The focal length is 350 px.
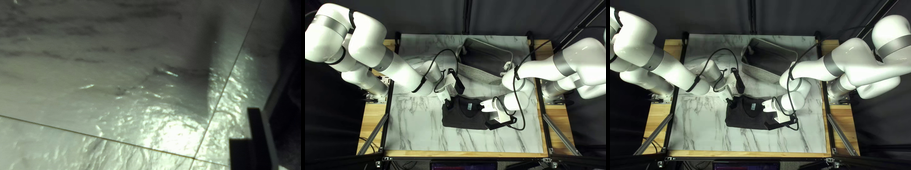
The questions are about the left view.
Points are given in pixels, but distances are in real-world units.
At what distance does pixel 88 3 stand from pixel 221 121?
7.7 cm

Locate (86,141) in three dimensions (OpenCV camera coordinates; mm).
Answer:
(-26, 23, 153)

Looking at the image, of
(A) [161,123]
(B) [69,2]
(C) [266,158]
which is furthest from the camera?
(A) [161,123]

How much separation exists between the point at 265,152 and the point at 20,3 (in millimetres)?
96

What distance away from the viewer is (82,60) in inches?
5.65

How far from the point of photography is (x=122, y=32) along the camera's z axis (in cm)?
14.4

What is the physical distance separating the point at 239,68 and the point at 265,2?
0.101ft

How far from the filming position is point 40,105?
14.4 centimetres

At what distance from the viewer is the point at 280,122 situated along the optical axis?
0.541 ft

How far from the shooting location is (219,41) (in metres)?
0.15

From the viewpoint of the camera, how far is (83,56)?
0.470ft

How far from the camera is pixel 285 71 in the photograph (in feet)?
0.55

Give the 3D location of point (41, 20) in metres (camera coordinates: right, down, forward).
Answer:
(-0.037, -0.022, 0.137)

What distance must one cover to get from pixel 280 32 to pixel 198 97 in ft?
0.16

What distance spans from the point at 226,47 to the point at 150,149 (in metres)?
0.06

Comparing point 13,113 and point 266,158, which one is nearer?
point 266,158

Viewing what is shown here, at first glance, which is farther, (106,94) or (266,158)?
(106,94)

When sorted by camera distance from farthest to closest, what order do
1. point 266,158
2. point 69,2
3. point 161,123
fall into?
point 161,123, point 69,2, point 266,158

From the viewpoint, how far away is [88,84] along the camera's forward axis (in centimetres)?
14.6

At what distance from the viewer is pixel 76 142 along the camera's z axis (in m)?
0.15

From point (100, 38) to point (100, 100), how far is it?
0.02 meters

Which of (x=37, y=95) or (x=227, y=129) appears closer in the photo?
(x=37, y=95)

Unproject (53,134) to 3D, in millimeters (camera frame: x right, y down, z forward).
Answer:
(-38, 20, 149)
